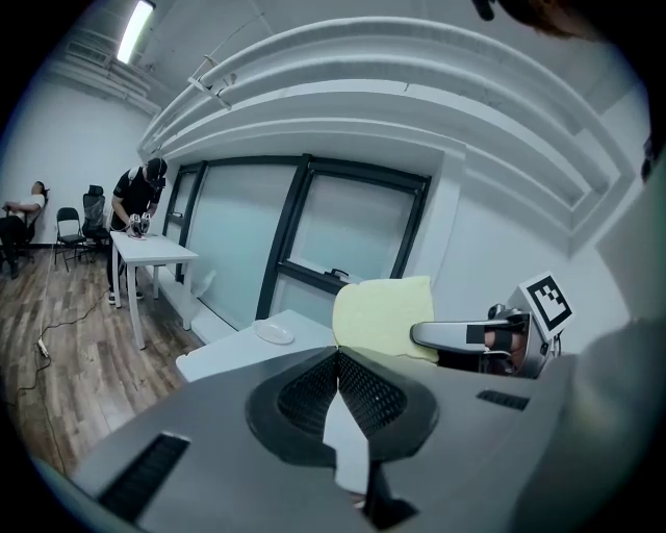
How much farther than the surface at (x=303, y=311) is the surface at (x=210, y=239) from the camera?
Roughly 30 centimeters.

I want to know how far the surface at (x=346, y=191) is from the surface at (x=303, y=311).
Best guess: 97 centimeters.

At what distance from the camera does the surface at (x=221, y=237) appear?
The depth is 145 centimeters.

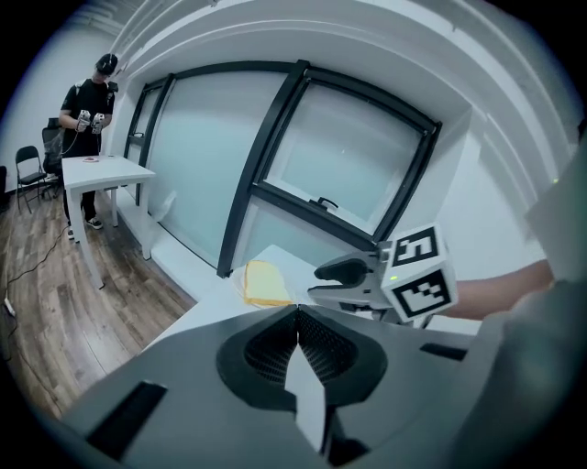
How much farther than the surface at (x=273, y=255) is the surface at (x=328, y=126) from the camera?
Roughly 15 centimeters.

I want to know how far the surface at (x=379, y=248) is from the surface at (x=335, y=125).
Best guess: 83 centimeters.

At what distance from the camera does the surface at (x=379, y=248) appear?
The depth is 17 centimeters.

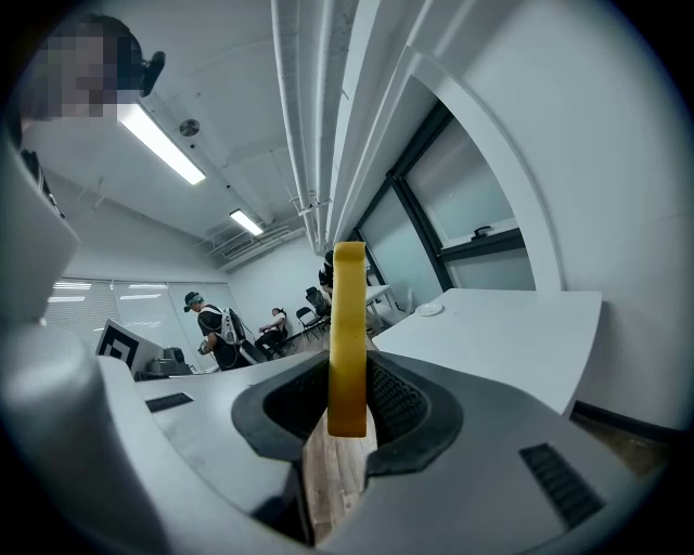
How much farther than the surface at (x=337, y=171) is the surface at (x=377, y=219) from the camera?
Roughly 74 centimeters.

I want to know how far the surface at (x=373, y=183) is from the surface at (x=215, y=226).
Best guess: 359 centimeters.

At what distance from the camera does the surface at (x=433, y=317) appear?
The depth is 75 centimeters.

